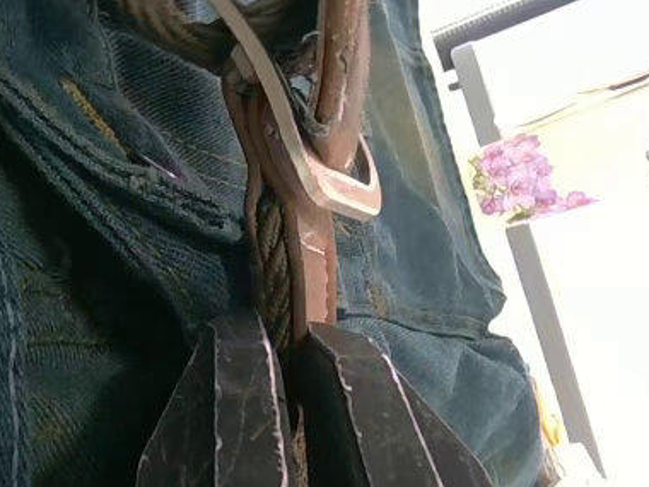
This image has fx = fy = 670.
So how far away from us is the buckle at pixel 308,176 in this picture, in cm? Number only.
9.6

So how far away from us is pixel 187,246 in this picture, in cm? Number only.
9.9

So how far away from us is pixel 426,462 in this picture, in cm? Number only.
6.7

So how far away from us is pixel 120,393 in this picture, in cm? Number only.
9.6

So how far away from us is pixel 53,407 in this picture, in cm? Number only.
8.5

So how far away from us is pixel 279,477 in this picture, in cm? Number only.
6.2

